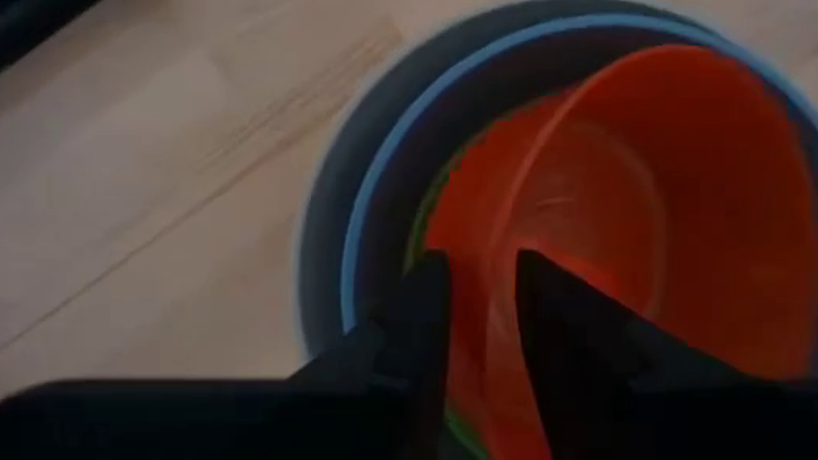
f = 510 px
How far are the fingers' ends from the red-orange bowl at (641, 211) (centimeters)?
7.4 cm.
